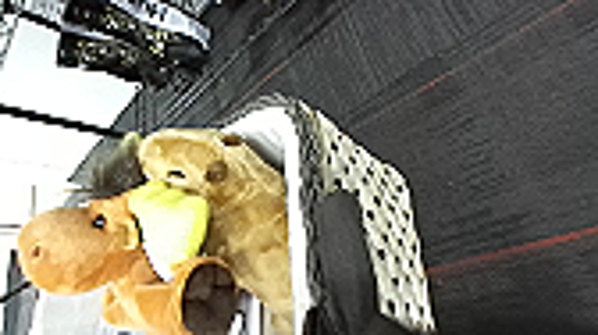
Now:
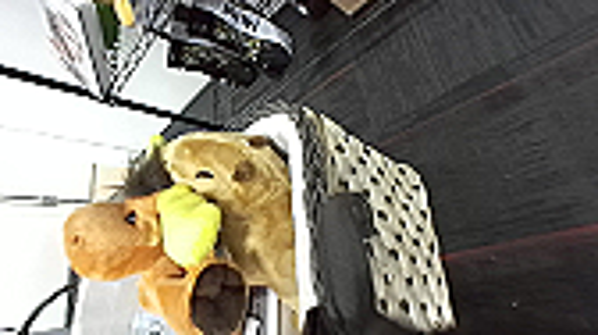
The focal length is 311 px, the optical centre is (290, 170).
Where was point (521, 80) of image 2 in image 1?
[459, 71]
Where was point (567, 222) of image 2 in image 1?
[518, 236]
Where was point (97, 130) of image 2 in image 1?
[15, 145]
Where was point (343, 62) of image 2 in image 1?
[276, 61]
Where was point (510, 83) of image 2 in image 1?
[447, 76]
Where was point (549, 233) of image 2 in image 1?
[499, 249]
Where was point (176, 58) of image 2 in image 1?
[66, 55]
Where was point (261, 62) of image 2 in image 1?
[171, 58]
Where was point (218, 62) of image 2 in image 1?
[123, 59]
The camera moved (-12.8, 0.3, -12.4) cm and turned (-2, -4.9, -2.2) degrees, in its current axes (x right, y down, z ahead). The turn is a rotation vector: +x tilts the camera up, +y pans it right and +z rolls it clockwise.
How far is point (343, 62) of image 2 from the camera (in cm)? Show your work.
In image 1: (276, 61)
Lens distortion: small
Corrected for the turn = (276, 61) rotated by (2, 4.9, 2.2) degrees = (307, 49)
Shift in x = 307 - 343 = -36 px
Pixels from centre = 307 - 290 = 17 px
Depth = (focal length × move right - pixels from centre × move ahead) / shift = (311 × (-12.8) - 17 × (-12.4)) / (-36) = (-3980.8 - (-210.8)) / (-36) = -3770 / (-36) = 104.7 cm
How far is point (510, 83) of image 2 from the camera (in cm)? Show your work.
In image 1: (447, 76)
Lens distortion: small
Corrected for the turn = (447, 76) rotated by (2, 4.9, 2.2) degrees = (488, 66)
Shift in x = 488 - 510 = -22 px
Pixels from centre = 488 - 290 = 198 px
Depth = (focal length × move right - pixels from centre × move ahead) / shift = (311 × (-12.8) - 198 × (-12.4)) / (-22) = (-3980.8 - (-2455.2)) / (-22) = -1525.6 / (-22) = 69.3 cm
